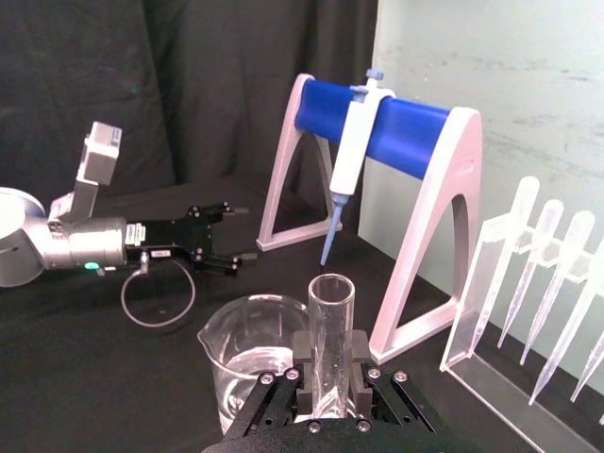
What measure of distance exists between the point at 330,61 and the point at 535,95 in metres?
0.44

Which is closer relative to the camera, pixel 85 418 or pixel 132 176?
pixel 85 418

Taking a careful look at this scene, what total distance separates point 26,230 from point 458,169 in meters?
0.43

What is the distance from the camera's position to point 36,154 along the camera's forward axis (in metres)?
0.71

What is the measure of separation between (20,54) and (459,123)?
2.347 feet

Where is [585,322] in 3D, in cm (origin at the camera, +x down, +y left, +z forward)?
(17.4, -52.0, 67.3)

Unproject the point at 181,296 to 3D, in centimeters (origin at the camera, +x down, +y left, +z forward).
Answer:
(9.7, 16.6, 51.6)

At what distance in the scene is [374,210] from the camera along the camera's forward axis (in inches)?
43.18

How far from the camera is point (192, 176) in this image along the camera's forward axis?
2.946ft

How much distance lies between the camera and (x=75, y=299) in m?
0.51

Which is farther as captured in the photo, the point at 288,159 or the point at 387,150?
the point at 288,159

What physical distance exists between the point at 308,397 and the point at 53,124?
77.6cm

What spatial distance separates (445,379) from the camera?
0.41 meters

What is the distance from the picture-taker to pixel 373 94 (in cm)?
39.8

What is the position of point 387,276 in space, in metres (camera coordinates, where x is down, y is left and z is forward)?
(0.077, -0.136, 0.587)

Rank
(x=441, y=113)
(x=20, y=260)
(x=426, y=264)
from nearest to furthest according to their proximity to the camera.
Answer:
(x=441, y=113)
(x=20, y=260)
(x=426, y=264)

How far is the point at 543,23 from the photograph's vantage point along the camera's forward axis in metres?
0.61

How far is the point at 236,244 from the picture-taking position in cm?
64.6

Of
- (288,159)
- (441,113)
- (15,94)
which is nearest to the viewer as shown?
(441,113)

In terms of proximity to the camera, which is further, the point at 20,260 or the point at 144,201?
the point at 144,201

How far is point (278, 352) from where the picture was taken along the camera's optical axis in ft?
1.20

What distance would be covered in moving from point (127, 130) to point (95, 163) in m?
0.49

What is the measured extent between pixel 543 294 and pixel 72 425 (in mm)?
785
